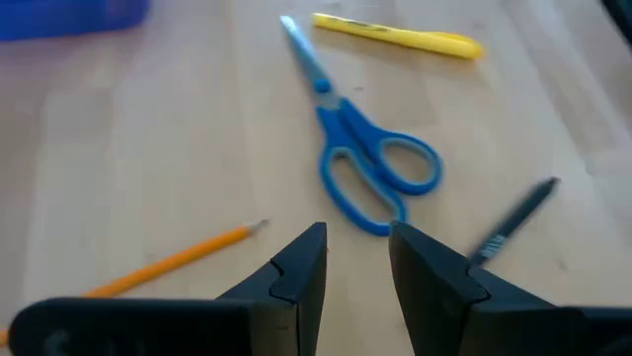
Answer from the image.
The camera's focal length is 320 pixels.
Judging by depth only, is the point at column 470, row 100 nearer to the viewer than the point at column 122, row 259? Yes or no?
Answer:
no
Along the viewing direction, how far away is the point at column 608, row 262 (cm)?
Answer:
20.1cm
How far do you reckon the point at column 474, row 83 is from the point at column 476, row 68 (cm)?
Answer:
1.5cm
